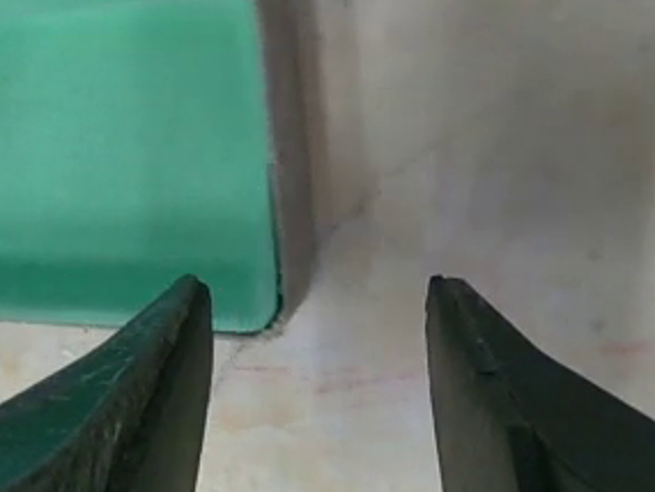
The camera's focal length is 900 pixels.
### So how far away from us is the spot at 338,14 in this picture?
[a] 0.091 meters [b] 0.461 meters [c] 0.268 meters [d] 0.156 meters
d

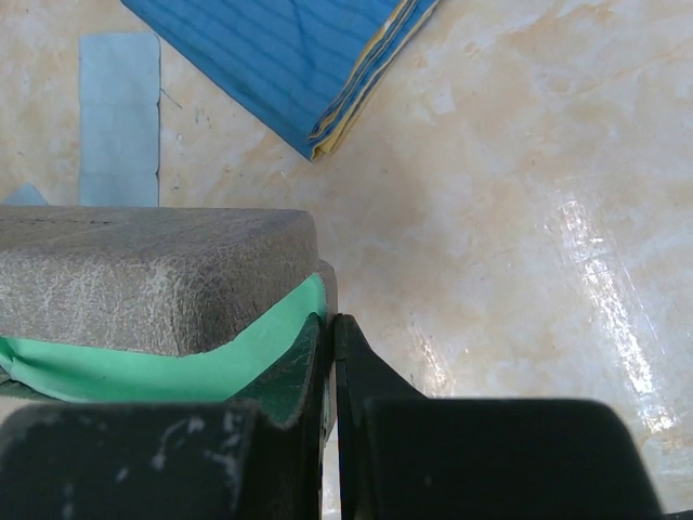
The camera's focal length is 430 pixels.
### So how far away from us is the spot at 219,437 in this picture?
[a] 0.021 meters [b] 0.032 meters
b

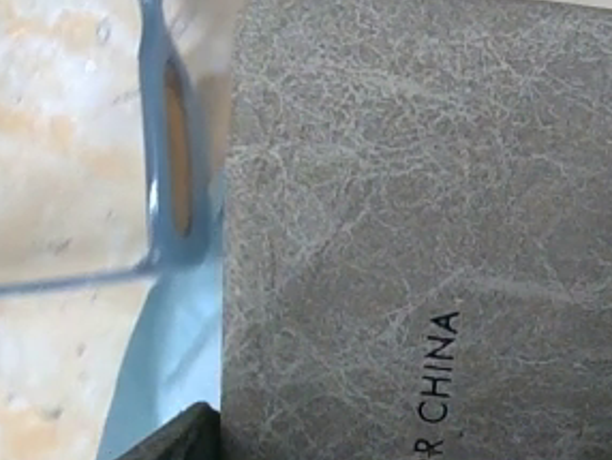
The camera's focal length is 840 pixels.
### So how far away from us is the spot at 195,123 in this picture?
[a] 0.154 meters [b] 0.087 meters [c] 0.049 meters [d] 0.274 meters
d

